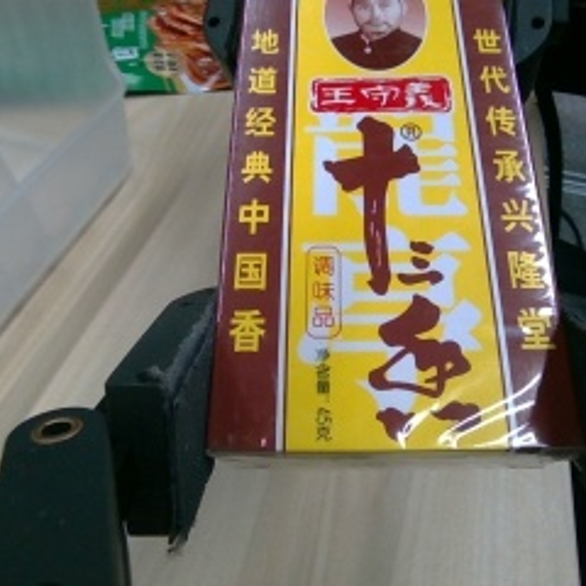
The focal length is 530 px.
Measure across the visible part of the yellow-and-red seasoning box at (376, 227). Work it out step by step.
Actual size ≈ 5.2 cm
Edges: (224, 227), (544, 229)
Size in the image = √((544 - 224)² + (229 - 227)²) = 320 px
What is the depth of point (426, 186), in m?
0.089
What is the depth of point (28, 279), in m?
0.216
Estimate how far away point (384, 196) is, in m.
0.089
